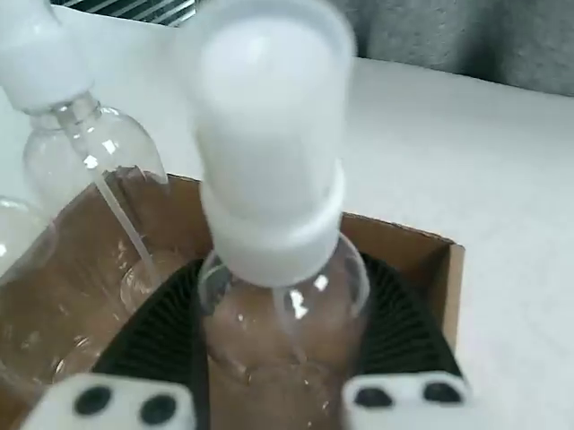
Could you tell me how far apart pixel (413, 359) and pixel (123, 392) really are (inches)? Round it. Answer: 2 in
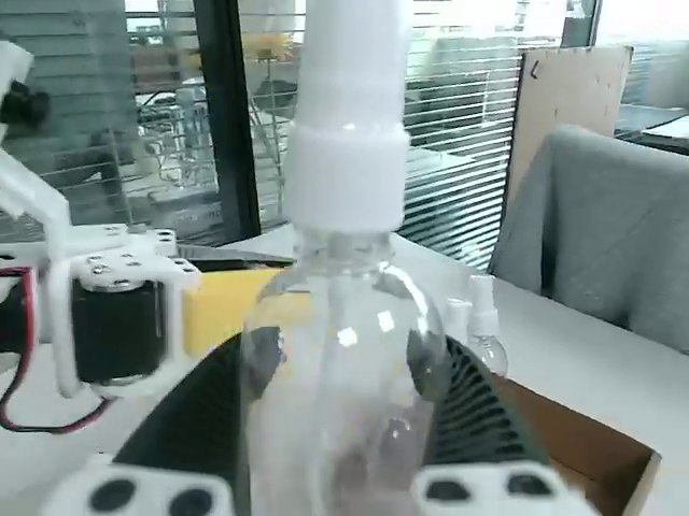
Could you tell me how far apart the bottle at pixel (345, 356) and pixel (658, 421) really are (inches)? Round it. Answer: 20 in
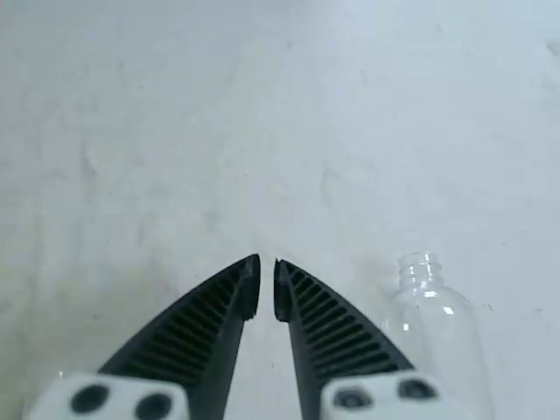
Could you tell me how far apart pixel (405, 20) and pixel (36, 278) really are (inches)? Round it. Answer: 12 in
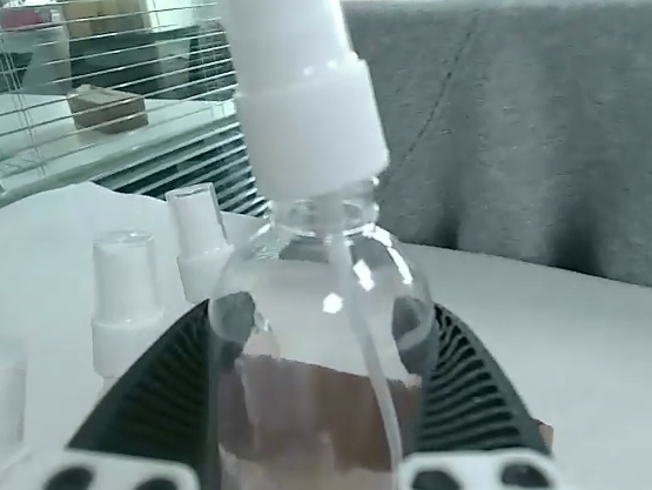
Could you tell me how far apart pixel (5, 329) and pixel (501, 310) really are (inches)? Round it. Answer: 14 in
